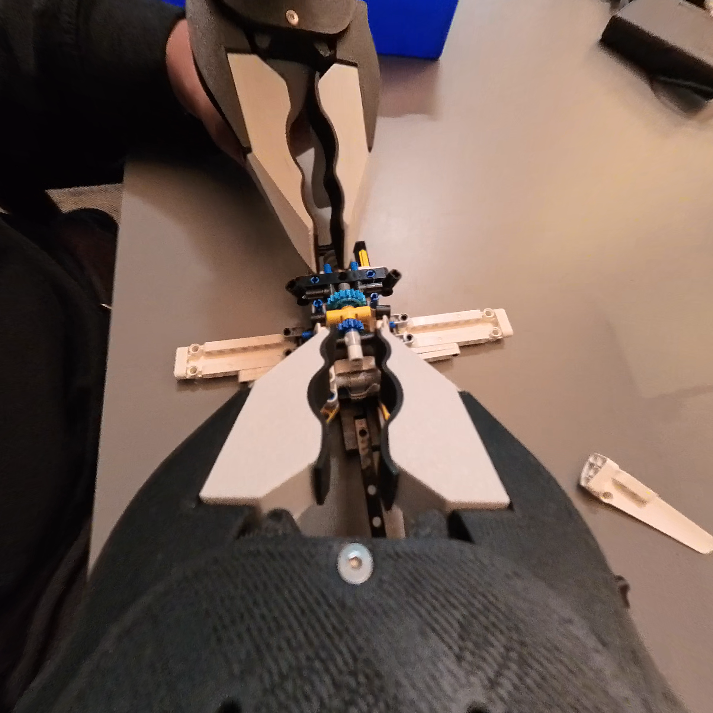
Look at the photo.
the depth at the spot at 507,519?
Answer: 6.0 cm.
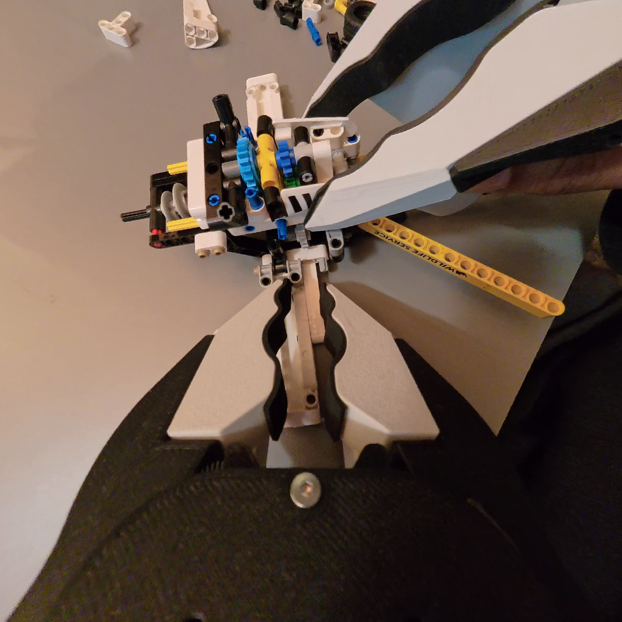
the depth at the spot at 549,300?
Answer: 12.0 cm.
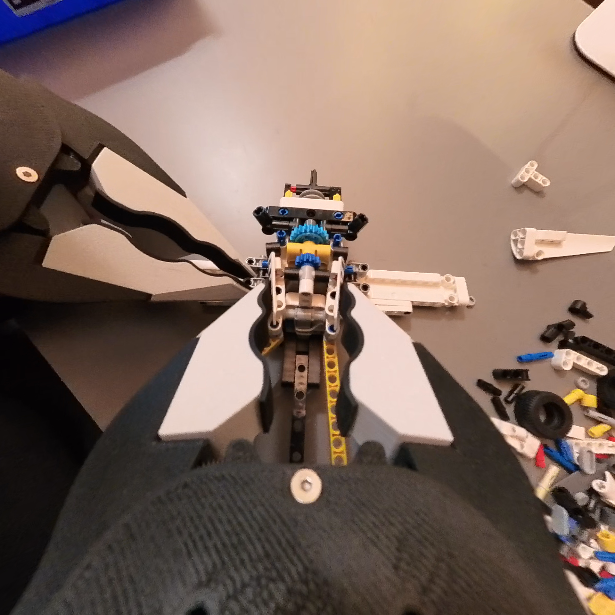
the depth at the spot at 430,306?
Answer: 19.6 cm.
